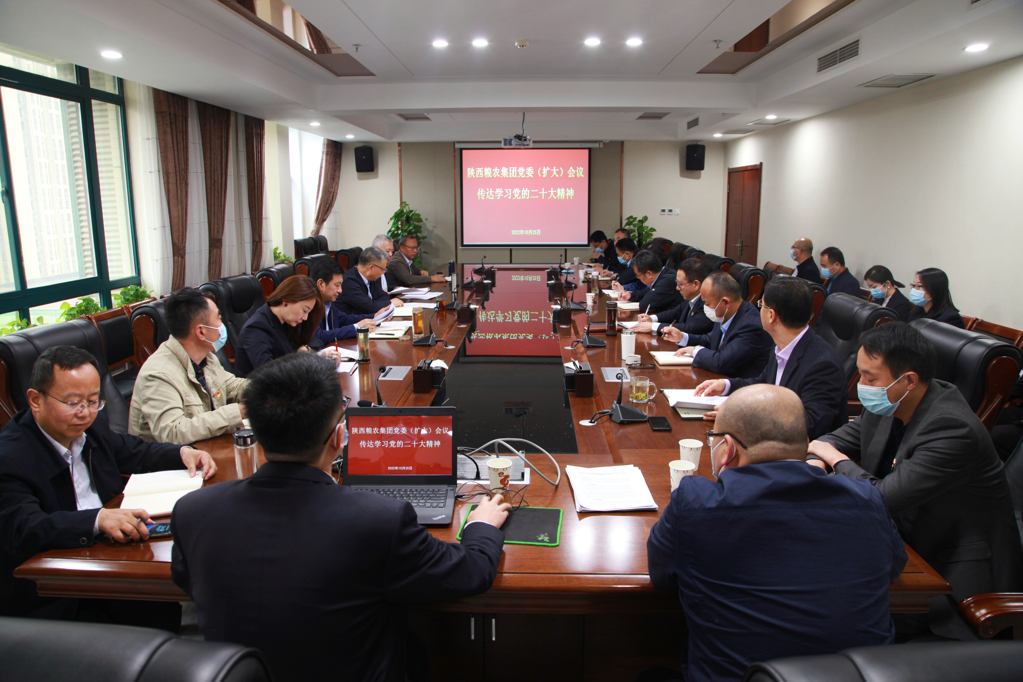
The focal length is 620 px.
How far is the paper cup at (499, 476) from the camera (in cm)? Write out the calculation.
Edge pixels: (499, 458), (499, 494)
Physical size across the line of sight ≈ 9.7 cm
Apparent size = 494 − 458 = 36 px
Distance from the camera = focal length × physical size ÷ apparent size = 620 × 9.7 ÷ 36 = 167.1 cm
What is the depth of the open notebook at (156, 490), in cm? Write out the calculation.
Edge pixels: (123, 491), (201, 486)
Physical size across the line of sight ≈ 21.4 cm
Apparent size = √((201 − 123)² + (491 − 486)²) = 78 px
Distance from the camera = focal length × physical size ÷ apparent size = 620 × 21.4 ÷ 78 = 170.1 cm
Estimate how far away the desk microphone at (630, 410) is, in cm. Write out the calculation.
Edge pixels: (618, 374), (646, 421)
Physical size across the line of sight ≈ 20.5 cm
Apparent size = √((646 − 618)² + (421 − 374)²) = 55 px
Distance from the camera = focal length × physical size ÷ apparent size = 620 × 20.5 ÷ 55 = 231.1 cm
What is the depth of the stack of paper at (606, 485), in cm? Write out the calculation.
Edge pixels: (566, 467), (657, 508)
Physical size across the line of sight ≈ 27.5 cm
Apparent size = √((657 − 566)² + (508 − 467)²) = 100 px
Distance from the camera = focal length × physical size ÷ apparent size = 620 × 27.5 ÷ 100 = 170.5 cm
